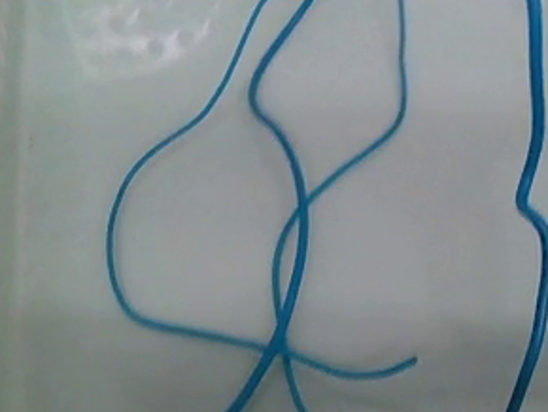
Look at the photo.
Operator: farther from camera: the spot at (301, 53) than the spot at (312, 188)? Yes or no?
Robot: yes
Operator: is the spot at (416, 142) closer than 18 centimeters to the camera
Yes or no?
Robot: no
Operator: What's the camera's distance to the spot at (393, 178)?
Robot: 23.7 centimeters
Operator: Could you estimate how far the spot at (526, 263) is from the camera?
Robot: 21.2 centimeters
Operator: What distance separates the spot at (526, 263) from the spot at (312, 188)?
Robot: 7.0 centimeters
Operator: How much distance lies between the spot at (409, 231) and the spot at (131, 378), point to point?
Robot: 9.2 centimeters
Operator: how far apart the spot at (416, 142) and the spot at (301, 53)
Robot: 6.1 centimeters
